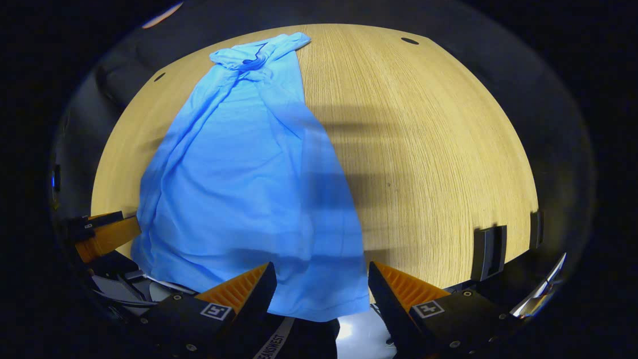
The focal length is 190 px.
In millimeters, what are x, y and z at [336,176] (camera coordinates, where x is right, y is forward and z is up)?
(16, 167, 3)

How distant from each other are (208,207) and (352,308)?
0.179 meters

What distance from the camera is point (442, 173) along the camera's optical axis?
167 mm

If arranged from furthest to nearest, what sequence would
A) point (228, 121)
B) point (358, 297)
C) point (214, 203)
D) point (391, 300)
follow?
point (228, 121)
point (214, 203)
point (358, 297)
point (391, 300)

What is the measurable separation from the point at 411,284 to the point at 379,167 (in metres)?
0.123

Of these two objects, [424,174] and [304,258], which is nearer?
[304,258]

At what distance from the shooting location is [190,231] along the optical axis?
15.0 centimetres

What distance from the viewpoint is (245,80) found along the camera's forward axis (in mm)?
230

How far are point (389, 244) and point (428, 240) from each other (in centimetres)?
4.1

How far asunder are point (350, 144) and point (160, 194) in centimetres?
23.9

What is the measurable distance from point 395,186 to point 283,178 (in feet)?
0.350

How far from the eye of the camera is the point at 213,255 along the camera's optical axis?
0.141 metres

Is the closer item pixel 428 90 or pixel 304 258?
pixel 304 258

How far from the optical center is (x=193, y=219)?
15.5 centimetres

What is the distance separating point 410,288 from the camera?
8.5cm

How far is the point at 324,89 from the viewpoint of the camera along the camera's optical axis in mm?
218

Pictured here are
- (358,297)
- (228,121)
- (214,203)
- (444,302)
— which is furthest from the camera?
(228,121)

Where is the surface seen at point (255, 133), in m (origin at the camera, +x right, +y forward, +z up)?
(-0.070, 0.189, 0.059)

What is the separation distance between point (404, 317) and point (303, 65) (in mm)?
359

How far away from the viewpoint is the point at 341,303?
0.411 feet

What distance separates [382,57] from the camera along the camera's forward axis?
0.850 feet

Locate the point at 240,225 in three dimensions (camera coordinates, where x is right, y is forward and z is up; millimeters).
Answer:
(-73, 153, -48)

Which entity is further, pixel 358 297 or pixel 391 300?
pixel 358 297
